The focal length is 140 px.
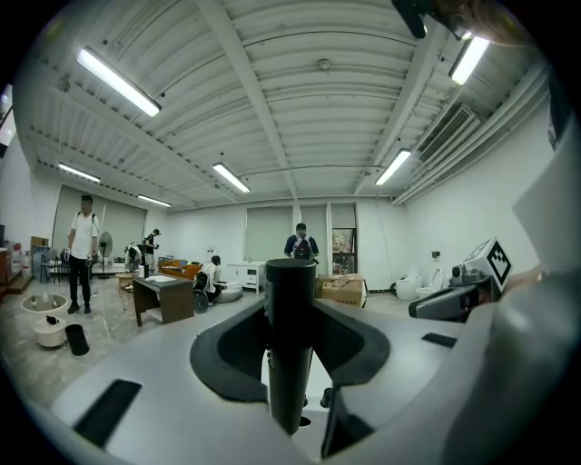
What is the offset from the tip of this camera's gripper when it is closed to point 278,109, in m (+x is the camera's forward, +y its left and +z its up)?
(1.261, 0.112, 1.620)

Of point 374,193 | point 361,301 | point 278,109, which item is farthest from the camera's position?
point 374,193

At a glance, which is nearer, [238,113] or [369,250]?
[238,113]

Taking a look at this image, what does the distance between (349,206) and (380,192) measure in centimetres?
97.0

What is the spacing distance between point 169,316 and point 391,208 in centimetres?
520.0

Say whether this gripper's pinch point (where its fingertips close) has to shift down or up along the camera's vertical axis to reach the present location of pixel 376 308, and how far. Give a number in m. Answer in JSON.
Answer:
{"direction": "down", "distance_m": 1.454}

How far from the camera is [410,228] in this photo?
3047mm

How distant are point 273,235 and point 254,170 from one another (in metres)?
1.959

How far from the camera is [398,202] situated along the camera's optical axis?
128.93 inches

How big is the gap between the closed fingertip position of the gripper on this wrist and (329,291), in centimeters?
266.2

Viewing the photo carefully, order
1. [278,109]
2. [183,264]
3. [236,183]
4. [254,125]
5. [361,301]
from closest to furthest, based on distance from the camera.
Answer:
[278,109] → [254,125] → [361,301] → [236,183] → [183,264]

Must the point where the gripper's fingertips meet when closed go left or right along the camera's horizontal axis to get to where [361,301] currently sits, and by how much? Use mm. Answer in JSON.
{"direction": "right", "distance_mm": 1343}

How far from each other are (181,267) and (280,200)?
3933mm

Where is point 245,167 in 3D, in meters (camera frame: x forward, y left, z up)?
(2.670, 0.869, 1.400)

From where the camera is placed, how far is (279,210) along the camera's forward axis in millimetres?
4157

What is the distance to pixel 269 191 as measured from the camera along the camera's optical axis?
12.650ft

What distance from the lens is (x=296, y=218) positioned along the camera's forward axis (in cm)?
395.7

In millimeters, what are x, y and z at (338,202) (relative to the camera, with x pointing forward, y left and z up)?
(3806, -1512, 920)

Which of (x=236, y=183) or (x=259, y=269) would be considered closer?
(x=236, y=183)

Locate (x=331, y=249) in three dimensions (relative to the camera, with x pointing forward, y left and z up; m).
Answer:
(3.747, -1.283, -0.453)

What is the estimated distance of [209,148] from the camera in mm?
1985

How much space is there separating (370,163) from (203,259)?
5.346 m

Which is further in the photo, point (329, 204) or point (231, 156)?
point (329, 204)

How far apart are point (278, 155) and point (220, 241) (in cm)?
336.0

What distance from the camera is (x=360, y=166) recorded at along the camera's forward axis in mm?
2169

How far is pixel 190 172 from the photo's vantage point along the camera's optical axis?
2321 mm

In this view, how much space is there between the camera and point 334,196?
3820 mm
